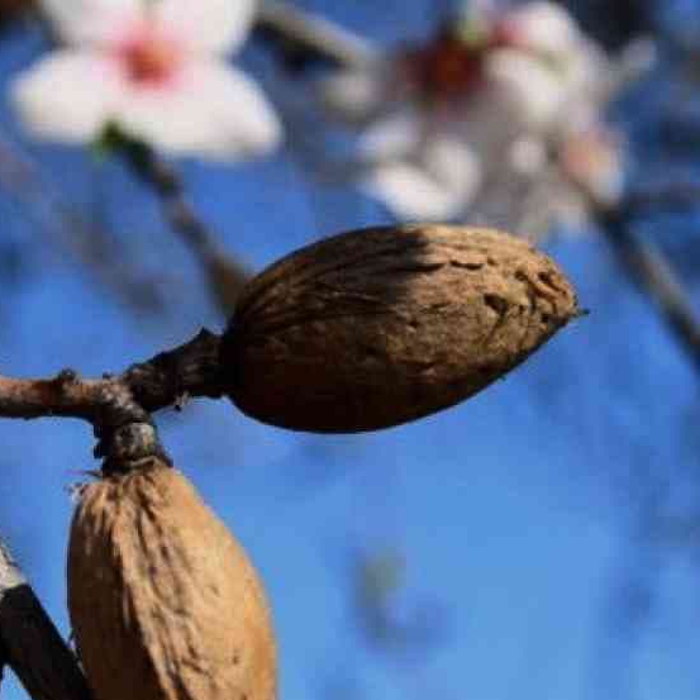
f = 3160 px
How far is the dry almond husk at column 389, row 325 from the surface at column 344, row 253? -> 1.0 cm.
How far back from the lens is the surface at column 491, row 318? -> 29.3 cm.
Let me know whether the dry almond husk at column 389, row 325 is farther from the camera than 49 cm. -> No.
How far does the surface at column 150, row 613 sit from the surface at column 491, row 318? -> 4.4 cm.
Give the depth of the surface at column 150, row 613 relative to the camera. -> 27.8 cm.
